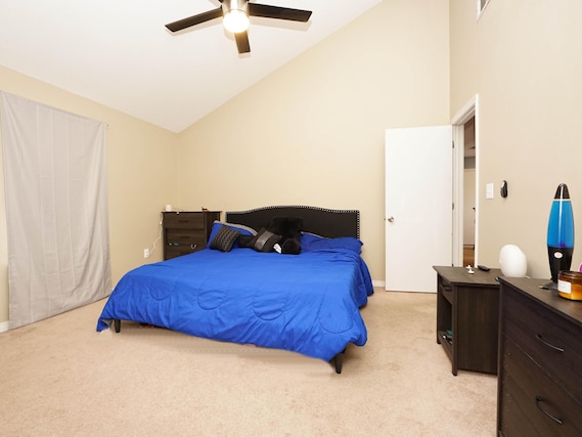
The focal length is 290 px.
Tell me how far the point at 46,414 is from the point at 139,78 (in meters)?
3.21

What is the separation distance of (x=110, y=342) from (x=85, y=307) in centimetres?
117

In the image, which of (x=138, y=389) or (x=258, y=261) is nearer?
(x=138, y=389)

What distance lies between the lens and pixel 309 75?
13.3 ft

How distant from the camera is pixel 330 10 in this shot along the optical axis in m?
3.47

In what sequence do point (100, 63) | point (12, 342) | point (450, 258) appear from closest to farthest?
point (12, 342)
point (100, 63)
point (450, 258)

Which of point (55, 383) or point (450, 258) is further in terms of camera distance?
point (450, 258)

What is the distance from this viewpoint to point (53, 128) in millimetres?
2821

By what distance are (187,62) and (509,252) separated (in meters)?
3.53

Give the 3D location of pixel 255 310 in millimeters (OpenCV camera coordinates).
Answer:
(-254, 642, 2012)

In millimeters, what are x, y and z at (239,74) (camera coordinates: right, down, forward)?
(-694, -1937, 3867)

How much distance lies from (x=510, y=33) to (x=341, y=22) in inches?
92.2

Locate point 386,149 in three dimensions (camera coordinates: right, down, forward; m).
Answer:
(1.15, -0.84, 3.59)

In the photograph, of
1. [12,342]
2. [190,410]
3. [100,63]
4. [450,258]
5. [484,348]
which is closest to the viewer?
[190,410]

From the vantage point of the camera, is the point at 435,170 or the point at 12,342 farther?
the point at 435,170

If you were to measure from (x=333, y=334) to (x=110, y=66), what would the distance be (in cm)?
333

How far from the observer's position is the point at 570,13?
1443 mm

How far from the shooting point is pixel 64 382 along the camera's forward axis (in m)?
1.72

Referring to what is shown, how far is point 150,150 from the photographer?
4.11 m

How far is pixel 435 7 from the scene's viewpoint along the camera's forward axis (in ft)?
11.7

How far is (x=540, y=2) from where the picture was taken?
1.68 meters

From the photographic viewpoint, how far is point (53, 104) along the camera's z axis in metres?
2.87

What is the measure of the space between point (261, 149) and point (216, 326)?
9.29 feet
